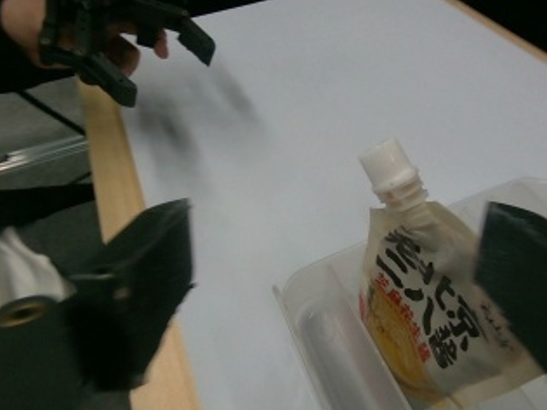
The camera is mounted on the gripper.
Of the bin located at (337,344) and pixel (150,221), the shallower in depth is pixel (150,221).
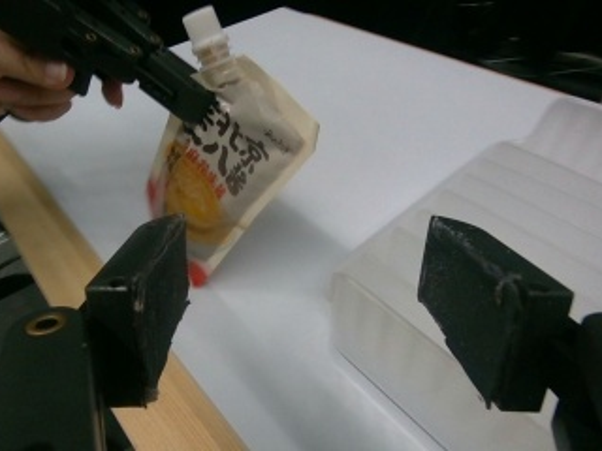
Of pixel (416,128) and pixel (207,288), the shallower in depth is pixel (207,288).
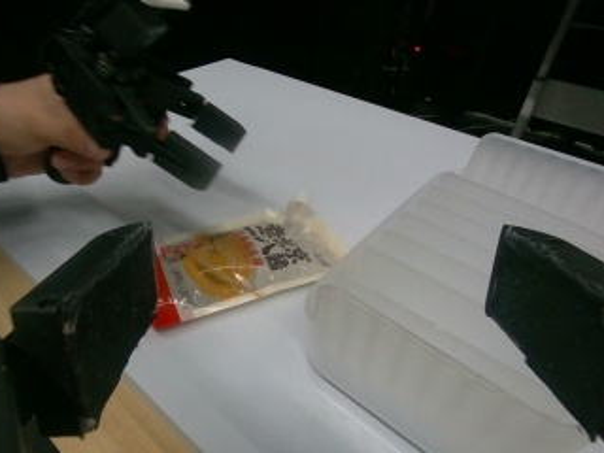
Of the pouch located at (246,259) and pixel (85,218), the shallower in depth is the pouch located at (246,259).
